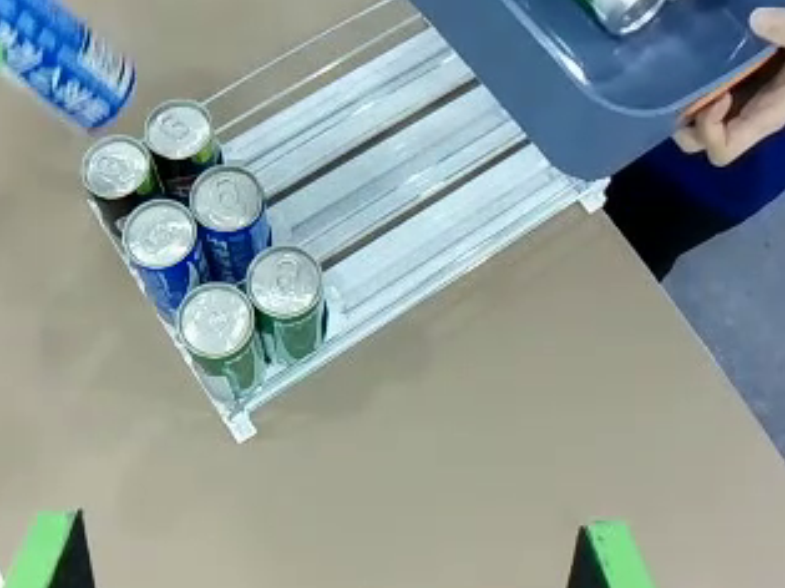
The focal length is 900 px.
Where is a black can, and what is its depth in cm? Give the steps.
Location: (120, 173)
Opposite edges: (93, 202), (145, 149)
Size in pixels = √((145 - 93)² + (202 - 149)²) = 74 px
Physical size ≈ 5.5 cm
Distance = focal length × physical size / size in pixels = 900 × 5.5 / 74 = 66.9 cm
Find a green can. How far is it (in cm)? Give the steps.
Location: (285, 277)
Opposite edges: (255, 308), (322, 300)
Size in pixels = √((322 - 255)² + (308 - 300)²) = 67 px
Physical size ≈ 4.4 cm
Distance = focal length × physical size / size in pixels = 900 × 4.4 / 67 = 59.1 cm
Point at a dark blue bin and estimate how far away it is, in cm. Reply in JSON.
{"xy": [596, 98], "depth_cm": 42.6}
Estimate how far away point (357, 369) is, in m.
0.719
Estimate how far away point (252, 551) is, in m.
0.673
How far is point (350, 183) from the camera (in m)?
0.771
